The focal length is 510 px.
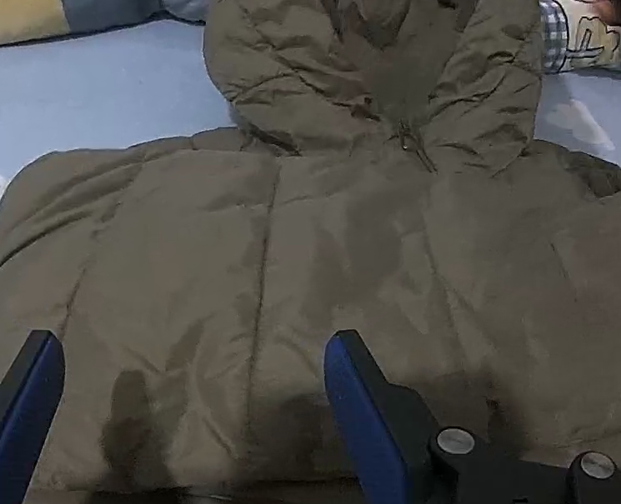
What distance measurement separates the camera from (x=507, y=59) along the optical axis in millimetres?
349

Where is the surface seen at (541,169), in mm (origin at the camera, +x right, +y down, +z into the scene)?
(184, -59, 370)

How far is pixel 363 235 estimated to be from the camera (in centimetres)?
22.5

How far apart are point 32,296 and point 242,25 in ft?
0.82

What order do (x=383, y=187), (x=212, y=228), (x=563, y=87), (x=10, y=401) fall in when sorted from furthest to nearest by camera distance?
(x=563, y=87) > (x=383, y=187) > (x=212, y=228) > (x=10, y=401)

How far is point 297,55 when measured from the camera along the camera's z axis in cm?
34.1

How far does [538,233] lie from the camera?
240 millimetres

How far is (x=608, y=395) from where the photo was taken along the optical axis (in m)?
0.17

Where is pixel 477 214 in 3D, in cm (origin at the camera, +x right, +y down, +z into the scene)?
(8.3, -1.7, 24.5)

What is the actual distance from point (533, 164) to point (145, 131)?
0.31m

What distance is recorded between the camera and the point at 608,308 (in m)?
0.21

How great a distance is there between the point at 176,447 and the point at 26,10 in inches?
19.69

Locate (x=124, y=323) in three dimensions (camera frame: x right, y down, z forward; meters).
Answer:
(-0.065, 0.026, 0.173)

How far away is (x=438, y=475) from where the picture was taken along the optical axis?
3.02 inches

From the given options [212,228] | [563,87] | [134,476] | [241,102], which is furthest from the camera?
[563,87]

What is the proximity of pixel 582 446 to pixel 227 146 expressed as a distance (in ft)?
0.91

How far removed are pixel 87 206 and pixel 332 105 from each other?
19.1 centimetres

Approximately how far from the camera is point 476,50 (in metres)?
0.35

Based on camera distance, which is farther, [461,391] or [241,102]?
[241,102]

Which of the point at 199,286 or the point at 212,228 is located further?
the point at 212,228

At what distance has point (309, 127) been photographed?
13.33 inches

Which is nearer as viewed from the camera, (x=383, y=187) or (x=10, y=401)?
(x=10, y=401)

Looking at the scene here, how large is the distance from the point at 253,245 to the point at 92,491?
0.385 feet
